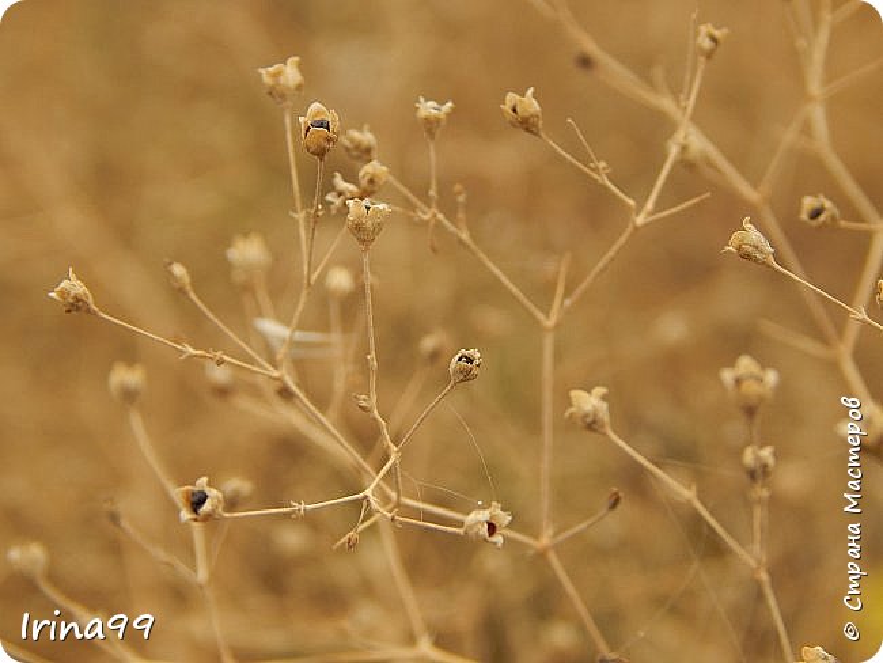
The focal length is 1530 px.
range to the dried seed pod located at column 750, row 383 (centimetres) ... 13.0
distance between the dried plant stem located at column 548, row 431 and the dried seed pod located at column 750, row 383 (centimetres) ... 1.8
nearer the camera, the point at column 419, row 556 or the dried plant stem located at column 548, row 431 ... dried plant stem located at column 548, row 431
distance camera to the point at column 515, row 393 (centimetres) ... 18.4
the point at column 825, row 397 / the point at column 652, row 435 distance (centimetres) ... 2.4
